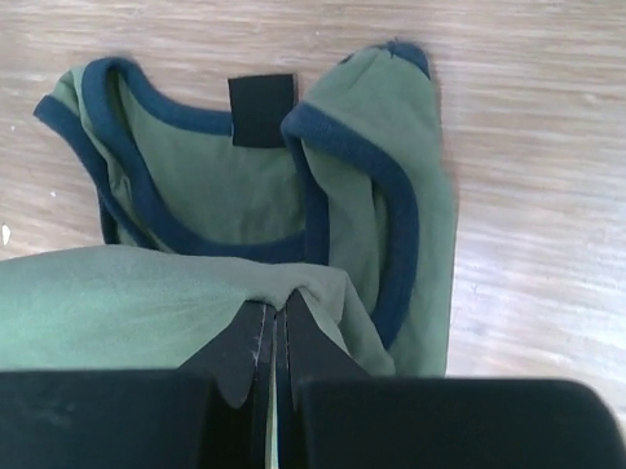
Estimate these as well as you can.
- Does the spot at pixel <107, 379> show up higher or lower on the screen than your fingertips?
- lower
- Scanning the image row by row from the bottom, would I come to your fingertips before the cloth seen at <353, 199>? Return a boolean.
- true
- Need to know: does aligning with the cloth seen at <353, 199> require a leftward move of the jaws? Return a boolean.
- false
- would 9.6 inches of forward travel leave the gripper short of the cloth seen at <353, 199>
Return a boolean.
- false
